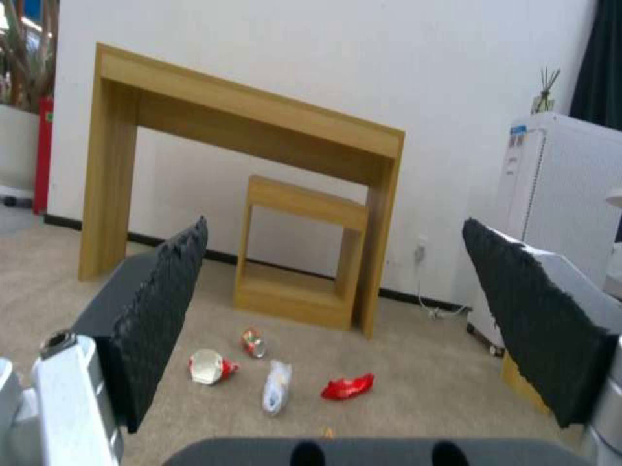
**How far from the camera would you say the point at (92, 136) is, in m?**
1.295

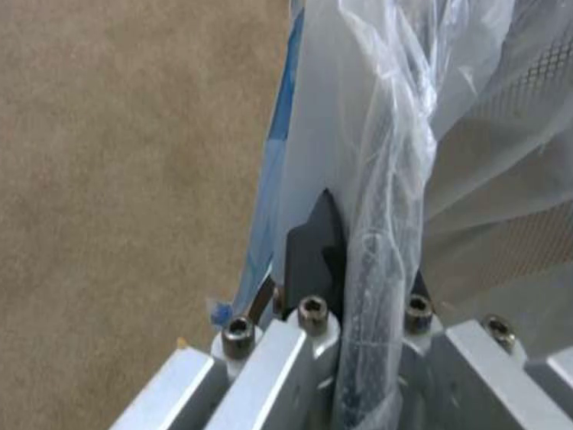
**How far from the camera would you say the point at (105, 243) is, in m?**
0.522

